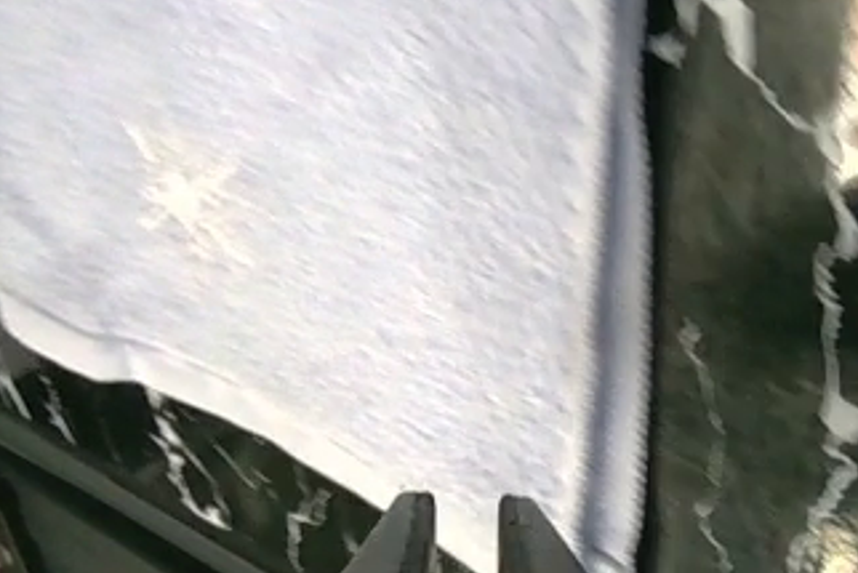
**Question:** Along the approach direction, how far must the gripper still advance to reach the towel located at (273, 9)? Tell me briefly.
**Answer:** Around 0.098 metres forward.

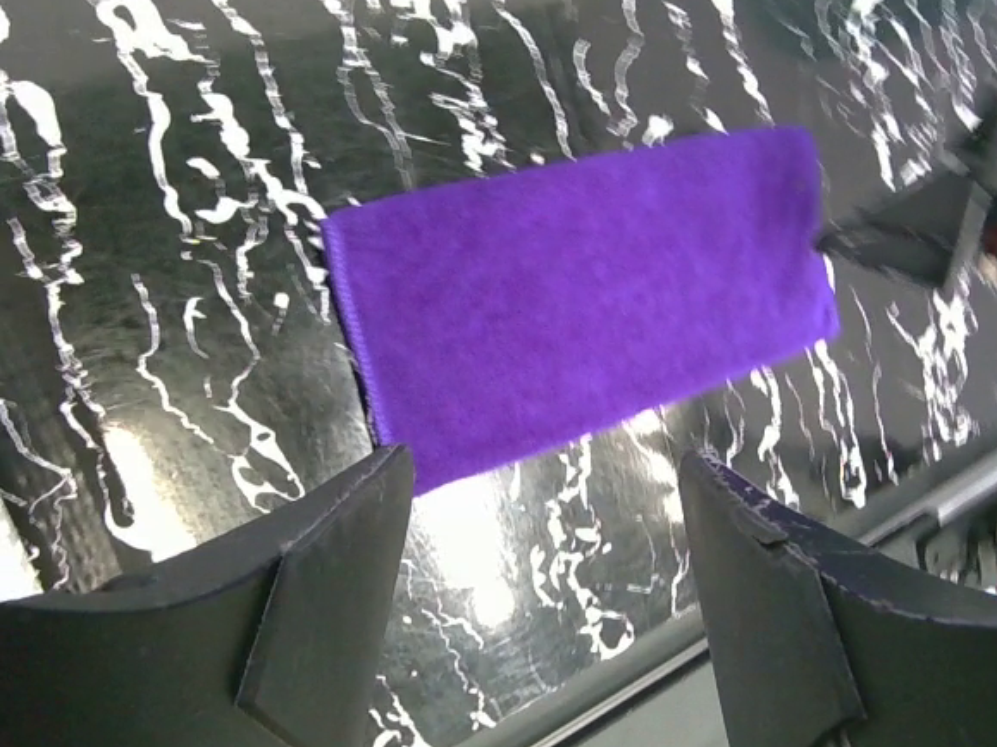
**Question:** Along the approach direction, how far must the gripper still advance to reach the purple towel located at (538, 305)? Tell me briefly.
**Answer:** Around 0.178 metres forward.

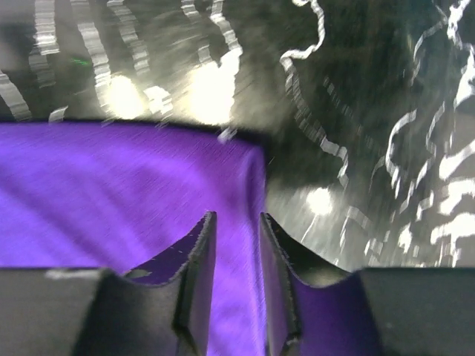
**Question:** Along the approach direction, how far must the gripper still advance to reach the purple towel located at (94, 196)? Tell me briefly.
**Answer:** Around 0.039 metres forward.

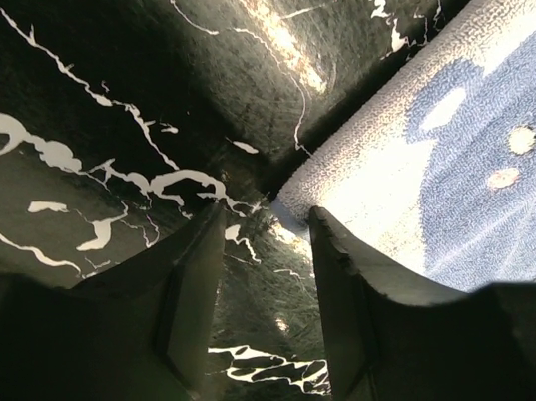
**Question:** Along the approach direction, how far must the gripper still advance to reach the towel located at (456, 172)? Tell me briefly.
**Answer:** Around 0.028 metres forward.

